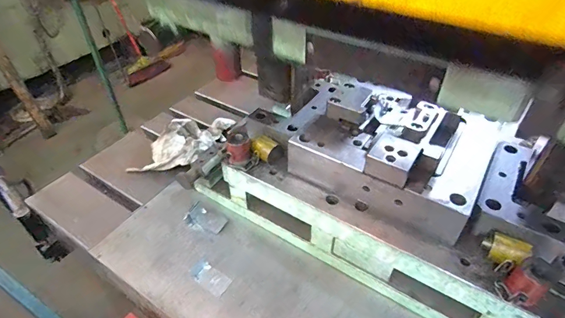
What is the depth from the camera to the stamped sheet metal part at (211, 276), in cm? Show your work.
Opposite edges: (193, 266), (226, 290)
Physical size across the view: about 7.0 cm
Size in the image = sqrt((226 - 193)^2 + (290 - 266)^2) = 41 px
Focal length: about 360 px
Depth = focal length * physical size / size in the image = 360 * 7.0 / 41 = 61.5 cm
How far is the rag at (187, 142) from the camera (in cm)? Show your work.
Opposite edges: (125, 170), (235, 122)
Physical size across the view: about 28.5 cm
Size in the image = sqrt((235 - 125)^2 + (170 - 122)^2) = 120 px
Depth = focal length * physical size / size in the image = 360 * 28.5 / 120 = 85.5 cm
